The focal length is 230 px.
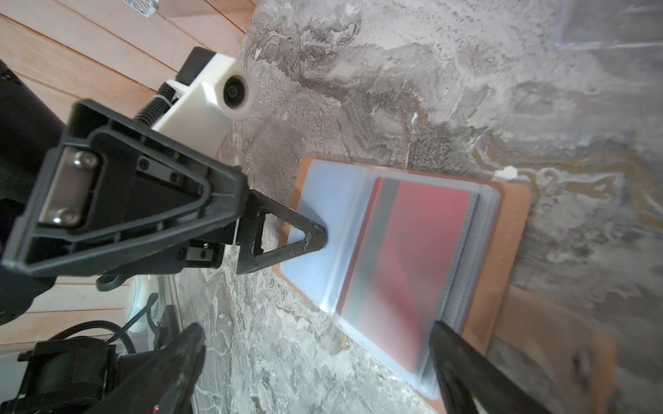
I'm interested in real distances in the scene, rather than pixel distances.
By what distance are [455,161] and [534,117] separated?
0.036 metres

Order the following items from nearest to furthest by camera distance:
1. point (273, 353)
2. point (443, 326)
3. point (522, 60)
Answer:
1. point (443, 326)
2. point (522, 60)
3. point (273, 353)

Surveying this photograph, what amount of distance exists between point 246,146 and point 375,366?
28.8 cm

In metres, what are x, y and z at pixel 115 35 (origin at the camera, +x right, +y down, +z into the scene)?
(-0.342, -0.270, 0.396)

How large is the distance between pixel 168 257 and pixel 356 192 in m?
0.121

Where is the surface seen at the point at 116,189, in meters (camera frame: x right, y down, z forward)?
(-0.083, -0.006, 0.097)

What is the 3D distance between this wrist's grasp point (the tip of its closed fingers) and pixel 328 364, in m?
0.084

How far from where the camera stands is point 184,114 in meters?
0.153

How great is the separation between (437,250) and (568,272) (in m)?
0.046

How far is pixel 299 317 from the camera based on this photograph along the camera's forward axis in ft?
0.612

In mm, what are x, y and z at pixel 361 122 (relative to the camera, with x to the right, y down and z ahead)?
(36, -61, 185)

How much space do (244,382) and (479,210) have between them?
23.7cm

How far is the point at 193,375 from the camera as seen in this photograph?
0.273ft

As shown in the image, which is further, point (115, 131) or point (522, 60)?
point (522, 60)

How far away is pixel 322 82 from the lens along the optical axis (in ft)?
0.766

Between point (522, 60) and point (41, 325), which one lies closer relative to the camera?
point (522, 60)

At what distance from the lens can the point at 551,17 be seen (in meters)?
0.112

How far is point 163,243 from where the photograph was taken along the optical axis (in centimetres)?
8.5

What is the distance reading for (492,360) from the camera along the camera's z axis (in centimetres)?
10.0

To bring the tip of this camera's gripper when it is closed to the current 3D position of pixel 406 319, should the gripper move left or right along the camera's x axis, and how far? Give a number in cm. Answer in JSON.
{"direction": "right", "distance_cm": 4.7}

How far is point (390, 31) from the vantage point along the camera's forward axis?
0.184 meters

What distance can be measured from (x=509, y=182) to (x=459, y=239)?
0.108 ft

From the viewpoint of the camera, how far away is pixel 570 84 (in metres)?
0.102

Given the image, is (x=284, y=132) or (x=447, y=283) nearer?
(x=447, y=283)

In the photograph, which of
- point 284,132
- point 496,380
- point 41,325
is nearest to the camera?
point 496,380

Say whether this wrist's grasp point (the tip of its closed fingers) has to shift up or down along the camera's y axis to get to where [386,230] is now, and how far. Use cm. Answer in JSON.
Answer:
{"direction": "up", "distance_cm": 3.5}

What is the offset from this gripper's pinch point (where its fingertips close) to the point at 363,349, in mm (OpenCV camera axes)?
(31, 34, 49)
